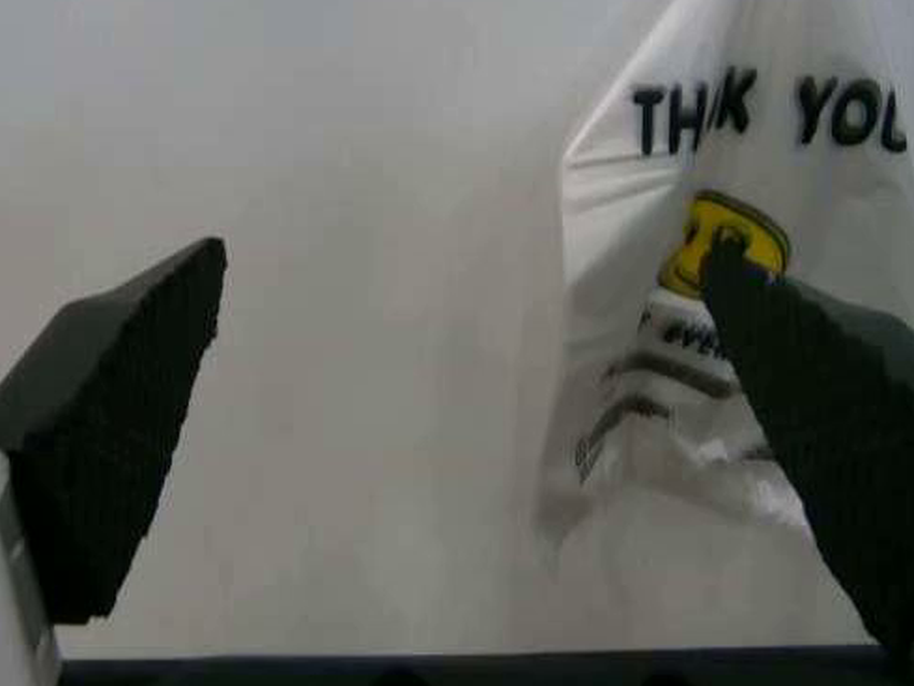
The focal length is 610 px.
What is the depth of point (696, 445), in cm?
47.5
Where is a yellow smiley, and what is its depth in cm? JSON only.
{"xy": [714, 210], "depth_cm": 44.0}
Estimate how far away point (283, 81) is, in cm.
40.6
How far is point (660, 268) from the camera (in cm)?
44.1
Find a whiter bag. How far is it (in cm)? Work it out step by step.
Location: (746, 120)
Opposite edges: (562, 163), (913, 181)
Apparent size = √((913 − 562)² + (181 − 163)²) = 351 px
Actual size ≈ 25.2 cm
Distance = focal length × actual size / apparent size = 610 × 25.2 / 351 = 43.8 cm
